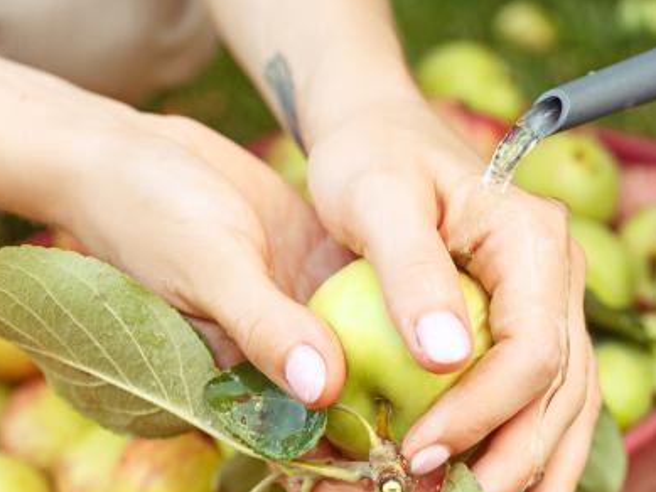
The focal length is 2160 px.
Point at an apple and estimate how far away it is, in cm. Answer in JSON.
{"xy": [383, 356], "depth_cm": 67.6}
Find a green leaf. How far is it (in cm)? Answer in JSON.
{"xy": [85, 334], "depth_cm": 68.1}
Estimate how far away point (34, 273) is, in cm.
66.2
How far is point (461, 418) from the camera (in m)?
0.653
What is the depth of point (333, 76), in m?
0.813
